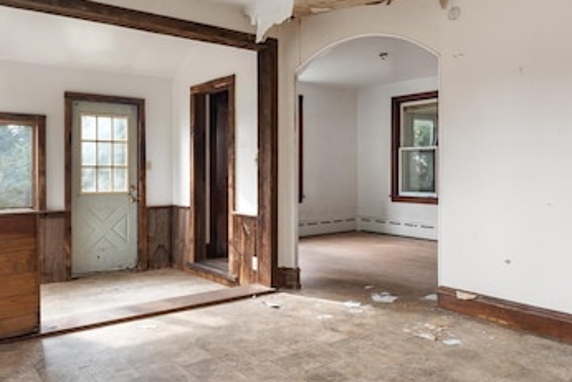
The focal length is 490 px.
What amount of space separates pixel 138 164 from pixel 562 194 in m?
4.53

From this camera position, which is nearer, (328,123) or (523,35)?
(523,35)

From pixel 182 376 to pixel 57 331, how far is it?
1236mm

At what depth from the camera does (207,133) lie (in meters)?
5.97

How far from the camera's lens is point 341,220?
9488 millimetres

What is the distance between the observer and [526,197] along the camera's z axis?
3.70 m

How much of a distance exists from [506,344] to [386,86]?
641cm

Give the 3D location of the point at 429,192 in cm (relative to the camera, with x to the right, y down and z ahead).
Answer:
(245, 3, 860)

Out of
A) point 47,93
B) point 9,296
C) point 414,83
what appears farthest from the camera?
point 414,83

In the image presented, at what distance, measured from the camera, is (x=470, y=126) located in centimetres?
402

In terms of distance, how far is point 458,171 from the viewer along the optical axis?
161 inches

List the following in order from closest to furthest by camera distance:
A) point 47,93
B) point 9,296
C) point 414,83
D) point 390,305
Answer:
point 9,296, point 390,305, point 47,93, point 414,83

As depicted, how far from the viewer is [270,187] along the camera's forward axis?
15.7ft

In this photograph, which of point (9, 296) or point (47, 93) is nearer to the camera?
point (9, 296)

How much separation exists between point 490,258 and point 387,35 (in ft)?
6.95

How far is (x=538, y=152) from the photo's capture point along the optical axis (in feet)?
11.9

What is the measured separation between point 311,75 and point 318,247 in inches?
110

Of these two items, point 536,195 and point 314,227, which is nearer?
point 536,195

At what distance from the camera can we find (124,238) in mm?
5963

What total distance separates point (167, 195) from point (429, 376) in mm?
4255

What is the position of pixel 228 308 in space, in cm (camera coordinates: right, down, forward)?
(-51, 102, 423)

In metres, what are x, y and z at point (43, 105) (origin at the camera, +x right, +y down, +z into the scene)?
(-2.70, -0.96, 5.26)

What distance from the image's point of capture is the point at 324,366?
9.72 ft
